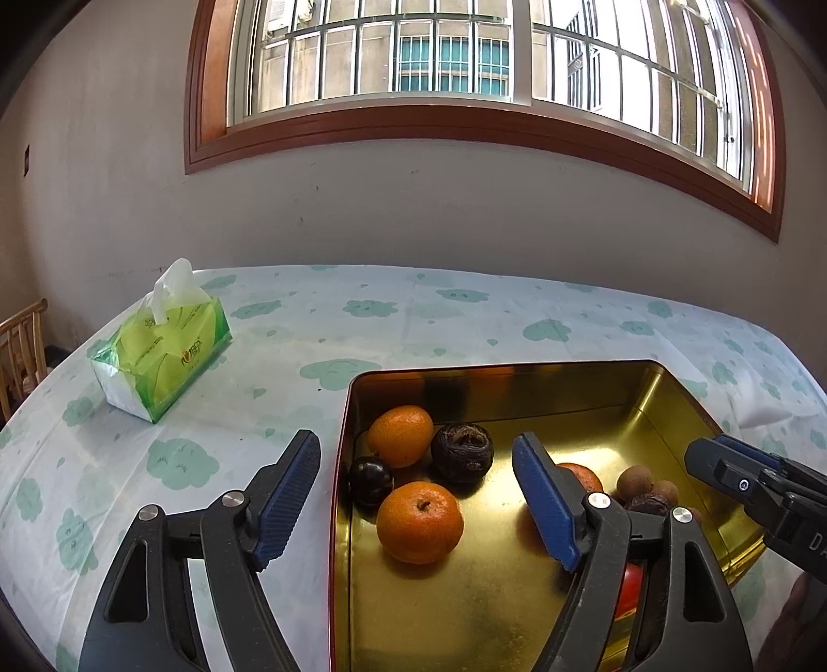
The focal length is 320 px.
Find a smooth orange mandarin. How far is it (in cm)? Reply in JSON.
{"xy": [420, 521], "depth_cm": 12.3}
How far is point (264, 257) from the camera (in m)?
0.638
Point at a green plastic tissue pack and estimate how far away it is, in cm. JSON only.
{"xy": [163, 344], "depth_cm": 20.8}
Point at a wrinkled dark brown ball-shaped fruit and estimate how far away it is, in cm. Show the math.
Location: (462, 452)
Opposite edges: (431, 455), (493, 455)
Apparent span = 493 − 431 = 62 px
Physical span ≈ 3.5 cm
Depth = focal length × physical span / apparent span = 320 × 3.5 / 62 = 18.1 cm
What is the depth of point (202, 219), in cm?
60.3
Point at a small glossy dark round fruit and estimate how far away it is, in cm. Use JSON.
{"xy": [370, 482], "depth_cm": 15.4}
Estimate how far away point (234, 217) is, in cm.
59.5
